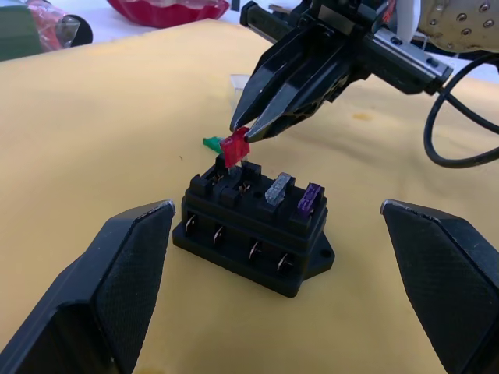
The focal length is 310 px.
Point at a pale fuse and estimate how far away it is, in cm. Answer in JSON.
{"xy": [278, 188], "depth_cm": 13.7}
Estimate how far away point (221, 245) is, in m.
0.146
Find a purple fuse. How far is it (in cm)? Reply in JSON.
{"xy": [309, 198], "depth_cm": 13.3}
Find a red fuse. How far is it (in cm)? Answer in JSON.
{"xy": [233, 146], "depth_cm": 14.2}
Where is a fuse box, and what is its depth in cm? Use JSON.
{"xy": [255, 230], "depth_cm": 13.7}
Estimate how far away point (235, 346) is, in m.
0.115
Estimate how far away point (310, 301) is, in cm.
13.4
